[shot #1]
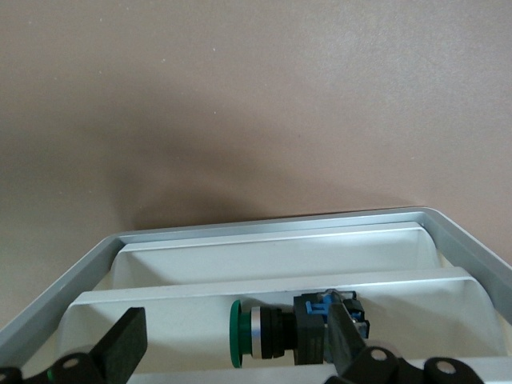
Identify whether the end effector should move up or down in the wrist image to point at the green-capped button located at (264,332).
down
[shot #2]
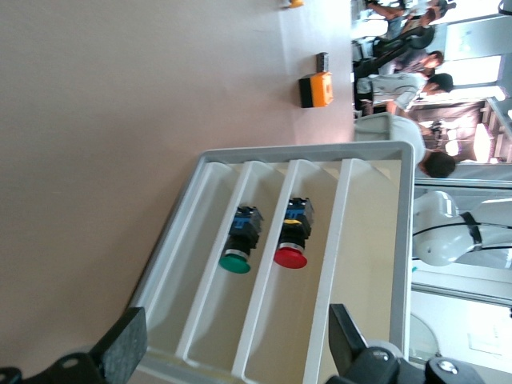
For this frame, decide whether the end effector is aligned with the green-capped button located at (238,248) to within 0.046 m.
yep
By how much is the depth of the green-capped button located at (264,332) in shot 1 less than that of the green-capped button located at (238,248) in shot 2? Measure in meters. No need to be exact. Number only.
0.19
